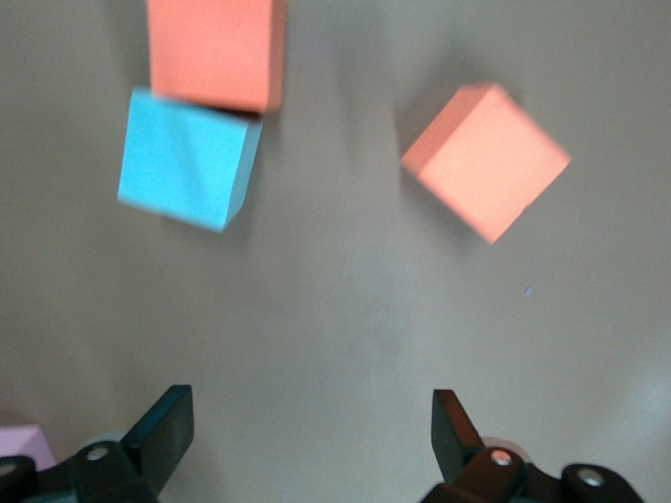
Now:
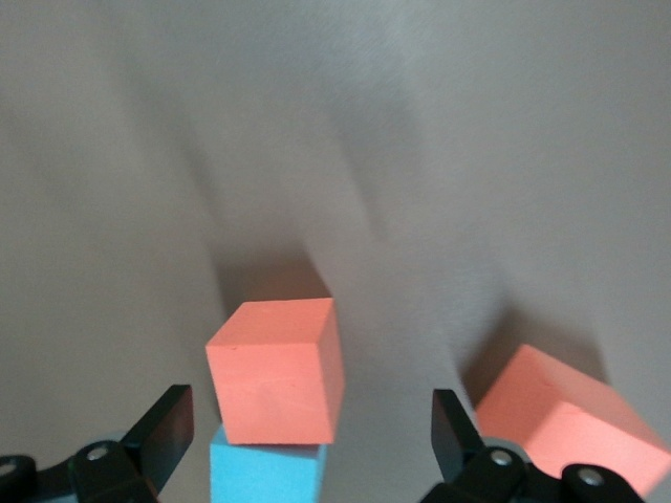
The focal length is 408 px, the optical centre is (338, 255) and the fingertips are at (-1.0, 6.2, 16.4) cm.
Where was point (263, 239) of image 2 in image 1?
out of view
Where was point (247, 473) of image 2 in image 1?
[169, 136]
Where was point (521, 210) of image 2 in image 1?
out of view
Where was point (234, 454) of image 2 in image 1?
[157, 110]
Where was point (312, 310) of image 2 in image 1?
out of view
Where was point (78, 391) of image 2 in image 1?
out of view
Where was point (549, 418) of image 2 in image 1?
[474, 111]
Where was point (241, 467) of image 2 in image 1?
[162, 128]
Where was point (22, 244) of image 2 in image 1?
out of view
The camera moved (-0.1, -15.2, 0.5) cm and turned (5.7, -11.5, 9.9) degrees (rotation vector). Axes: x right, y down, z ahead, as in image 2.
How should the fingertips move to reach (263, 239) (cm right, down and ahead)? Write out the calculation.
In image 1: out of view, so can't triangulate
Depth by eye ≈ 25.2 cm
Right of the camera = (x − centre x) × depth ÷ focal length = (263 − 338) × 25.2 ÷ 408 = -4.6 cm
Down from the camera = (y − centre y) × depth ÷ focal length = (239 − 255) × 25.2 ÷ 408 = -1.0 cm
From the fingertips = (right, down, depth) − fingertips = (-4.6, -1.0, 25.2) − (-1.0, 6.2, 16.4) = (-3.6, -7.2, 8.8) cm
Between the fingers? no
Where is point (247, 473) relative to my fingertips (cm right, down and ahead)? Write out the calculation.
In image 1: (169, 136)
Lens distortion: small
Without the rotation = (169, 136) rotated by (-5.7, 11.5, -9.9) degrees = (248, 206)
Disparity in y = 206 − 473 = -267 px
Pixels from centre = 206 − 255 = -49 px
Depth = (focal length × move down − pixels from centre × move ahead) ÷ disparity = (408 × (-15.2) − (-49) × 0.5) ÷ (-267) = (-6201.6 − (-24.5)) ÷ (-267) = -6177.1 ÷ (-267) = 23.1 cm
Right of the camera = (x − centre x) × depth ÷ focal length = (247 − 338) × 23.1 ÷ 408 = -5.2 cm
Down from the camera = (y − centre y) × depth ÷ focal length = (473 − 255) × 23.1 ÷ 408 = 12.3 cm
From the fingertips = (right, down, depth) − fingertips = (-5.2, 12.3, 23.1) − (-1.0, 6.2, 16.4) = (-4.2, 6.1, 6.7) cm
Between the fingers? no
